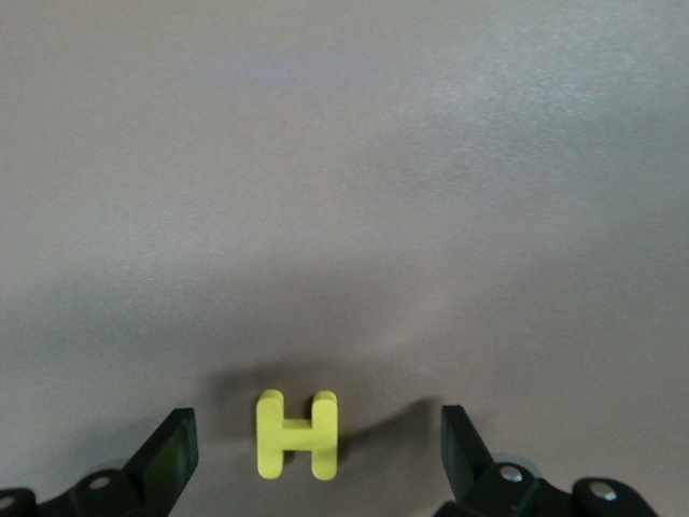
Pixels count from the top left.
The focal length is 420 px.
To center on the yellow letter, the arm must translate left.
